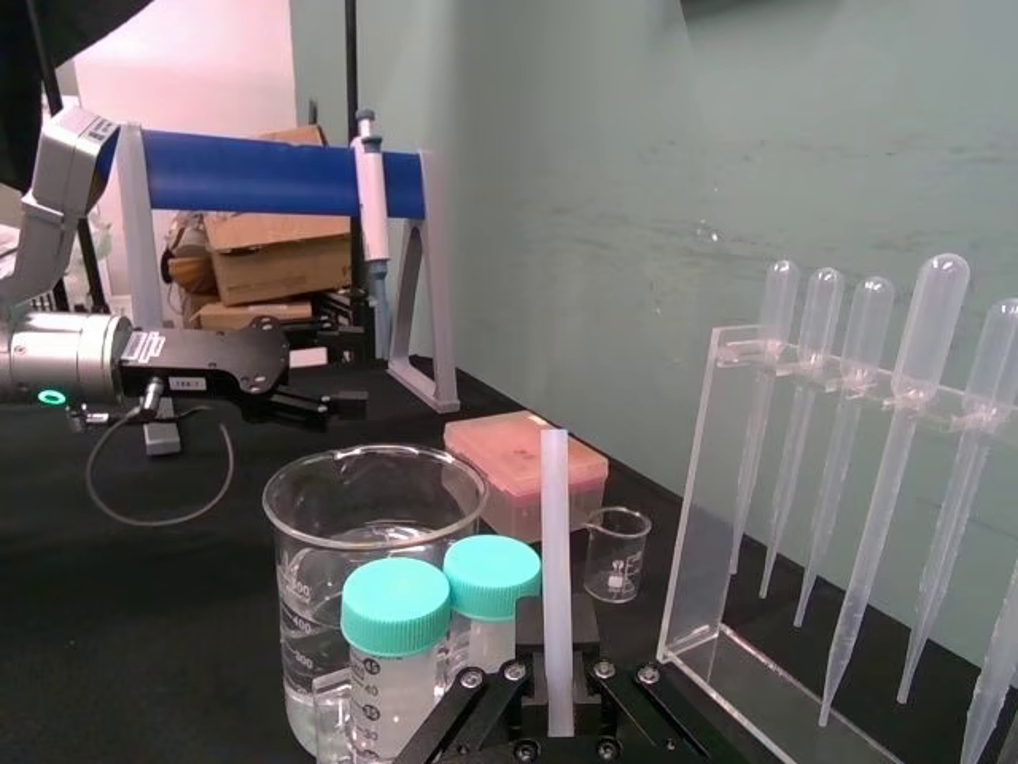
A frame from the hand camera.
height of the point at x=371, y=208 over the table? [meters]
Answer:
It's 0.213 m up.
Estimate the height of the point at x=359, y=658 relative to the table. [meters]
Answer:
Its height is 0.107 m.
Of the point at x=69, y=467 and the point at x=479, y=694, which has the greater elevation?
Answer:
The point at x=479, y=694 is higher.
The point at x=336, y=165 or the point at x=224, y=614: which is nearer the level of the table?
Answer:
It's the point at x=224, y=614.
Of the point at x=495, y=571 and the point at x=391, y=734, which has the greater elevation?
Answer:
It's the point at x=495, y=571.
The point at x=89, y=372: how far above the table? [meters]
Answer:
Its height is 0.127 m.
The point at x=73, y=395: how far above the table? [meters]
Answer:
It's 0.110 m up.
